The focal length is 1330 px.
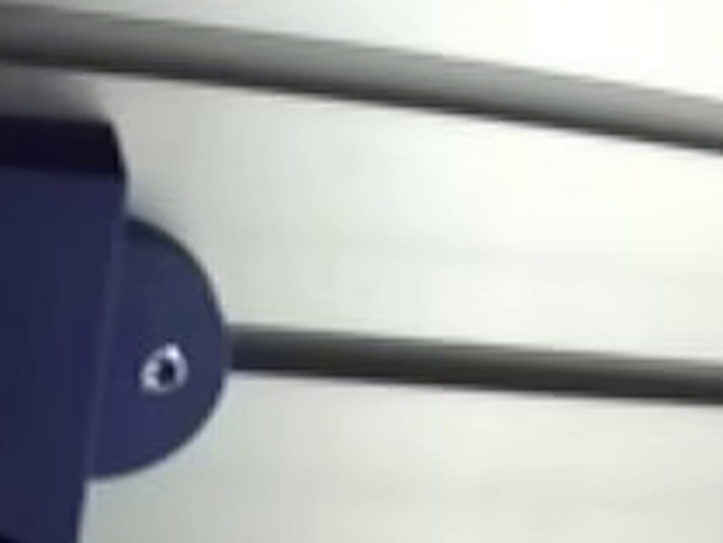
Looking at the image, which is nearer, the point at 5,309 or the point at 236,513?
the point at 5,309

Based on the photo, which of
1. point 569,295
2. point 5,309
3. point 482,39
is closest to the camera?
point 5,309

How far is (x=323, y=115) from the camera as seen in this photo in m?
0.212

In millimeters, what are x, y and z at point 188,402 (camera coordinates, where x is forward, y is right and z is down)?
(216, -28, 22)

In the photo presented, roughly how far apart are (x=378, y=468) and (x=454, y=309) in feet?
0.111

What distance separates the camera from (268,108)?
0.209m

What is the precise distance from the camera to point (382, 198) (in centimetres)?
22.1

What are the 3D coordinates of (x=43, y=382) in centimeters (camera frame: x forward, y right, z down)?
(19.1, -4.7, 1.6)

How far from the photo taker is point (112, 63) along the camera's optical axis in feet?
0.670

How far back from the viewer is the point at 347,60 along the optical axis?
21.6 centimetres

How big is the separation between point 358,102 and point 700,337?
84 mm

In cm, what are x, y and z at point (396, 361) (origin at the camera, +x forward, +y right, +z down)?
(24.1, 0.6, 1.6)

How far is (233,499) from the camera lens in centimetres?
23.8

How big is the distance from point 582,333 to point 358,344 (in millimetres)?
42

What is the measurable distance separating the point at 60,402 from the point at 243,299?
4.1cm

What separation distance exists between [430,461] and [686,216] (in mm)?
65

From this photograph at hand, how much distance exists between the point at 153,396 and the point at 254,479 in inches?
1.30

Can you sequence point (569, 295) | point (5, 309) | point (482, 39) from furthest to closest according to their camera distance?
point (569, 295) > point (482, 39) > point (5, 309)

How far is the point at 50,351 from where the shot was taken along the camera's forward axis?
18.9 cm

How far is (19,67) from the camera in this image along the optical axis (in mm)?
197

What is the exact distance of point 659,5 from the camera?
0.717 ft

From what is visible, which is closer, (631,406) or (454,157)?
(454,157)

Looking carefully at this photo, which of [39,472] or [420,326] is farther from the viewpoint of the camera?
[420,326]
